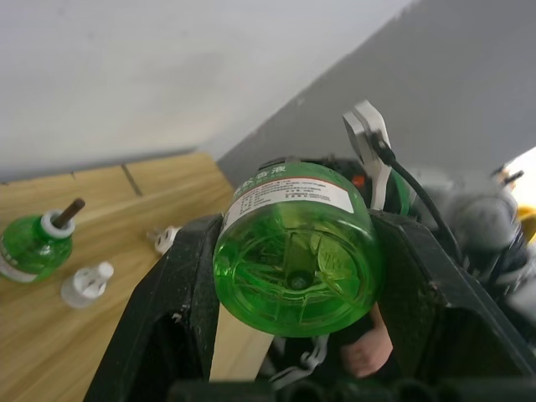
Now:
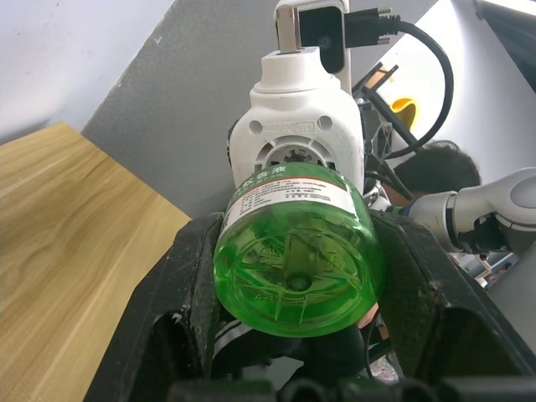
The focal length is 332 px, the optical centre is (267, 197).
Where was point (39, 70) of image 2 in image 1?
[210, 106]
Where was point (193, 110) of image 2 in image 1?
hidden
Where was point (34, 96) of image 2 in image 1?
[197, 126]
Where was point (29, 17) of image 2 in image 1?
[225, 64]
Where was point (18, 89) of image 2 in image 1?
[191, 117]
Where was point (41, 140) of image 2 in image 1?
[188, 162]
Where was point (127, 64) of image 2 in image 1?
[267, 116]
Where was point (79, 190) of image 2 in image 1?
[206, 211]
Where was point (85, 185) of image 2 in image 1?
[211, 208]
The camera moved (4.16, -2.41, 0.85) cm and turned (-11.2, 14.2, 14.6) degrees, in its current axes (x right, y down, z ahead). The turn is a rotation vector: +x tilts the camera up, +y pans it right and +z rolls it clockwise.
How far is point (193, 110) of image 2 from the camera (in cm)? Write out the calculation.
In image 1: hidden, so can't triangulate
Depth by eye ≈ 69.1 cm
